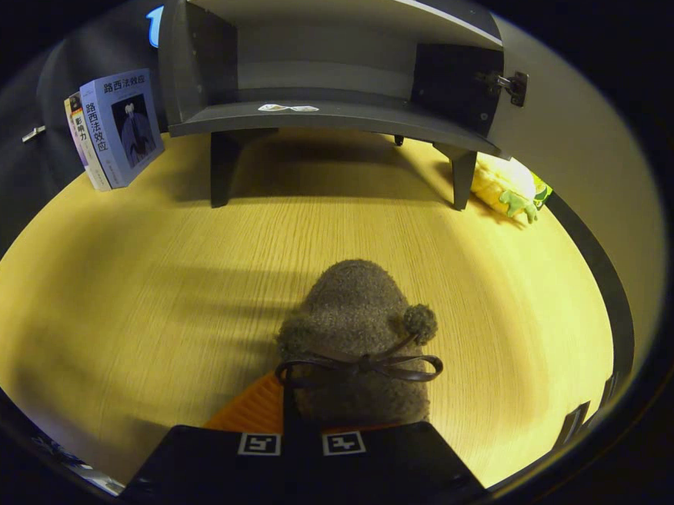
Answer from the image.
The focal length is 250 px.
Now find how far the yellow-green plush toy @ column 508, row 189 is from the dark shoe cabinet @ column 335, row 116.
approximately 10.6 inches
Assess if the dark shoe cabinet @ column 335, row 116 is at a larger distance from the camera than the yellow-green plush toy @ column 508, row 189.
no
depth from camera for the spot at pixel column 441, row 404
approximately 5.8 inches
Looking at this photo, what's the depth of the spot at pixel column 378, row 201?
approximately 12.0 inches
Distance of the spot at pixel column 462, row 390 relative to the spot at pixel column 471, row 299?
approximately 4.0 inches
How far from the camera would you say the spot at pixel column 323, row 87 is?
approximately 15.6 inches
Say which is more distant from the camera: the spot at pixel column 462, row 390 or the spot at pixel column 471, row 299.
the spot at pixel column 471, row 299
For this image, determine the depth of the spot at pixel column 161, row 369.
approximately 5.2 inches
